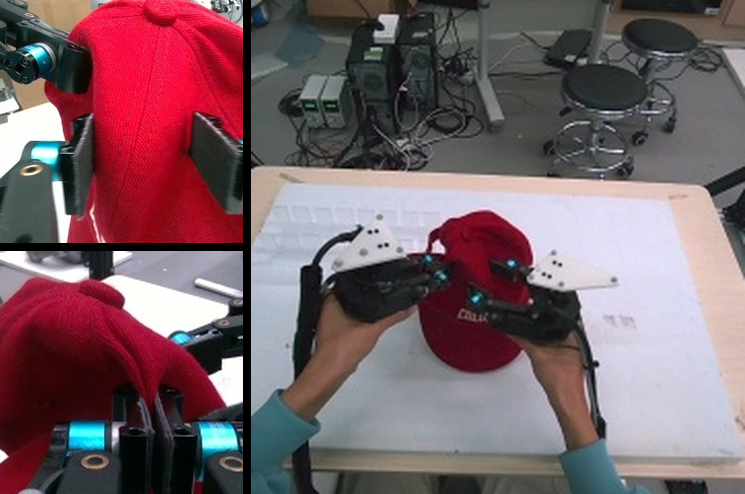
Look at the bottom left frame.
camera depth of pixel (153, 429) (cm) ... 9.1
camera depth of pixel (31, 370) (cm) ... 12.6
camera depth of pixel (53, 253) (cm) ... 247.6
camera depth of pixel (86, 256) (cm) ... 244.8
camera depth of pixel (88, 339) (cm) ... 9.9
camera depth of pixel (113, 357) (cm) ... 10.0
